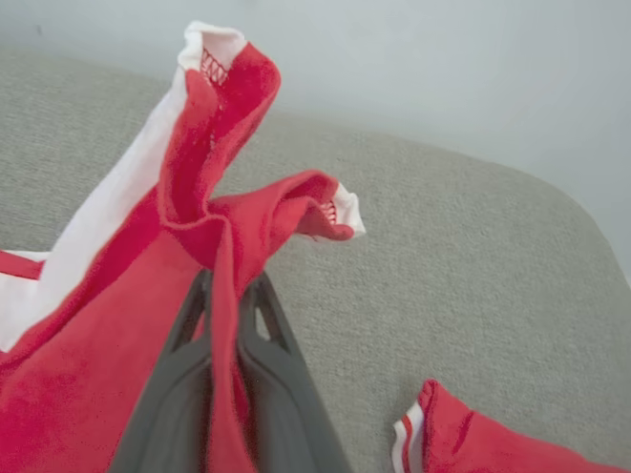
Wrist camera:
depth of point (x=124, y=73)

Looks like 32.2 centimeters.

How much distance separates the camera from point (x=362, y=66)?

Estimated at 50.2 centimeters.

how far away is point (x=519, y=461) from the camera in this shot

It's about 21.2 centimeters away.

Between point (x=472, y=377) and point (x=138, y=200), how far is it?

19.7 centimeters

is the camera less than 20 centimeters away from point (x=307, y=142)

No.

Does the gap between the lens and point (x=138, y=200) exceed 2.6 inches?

Yes.

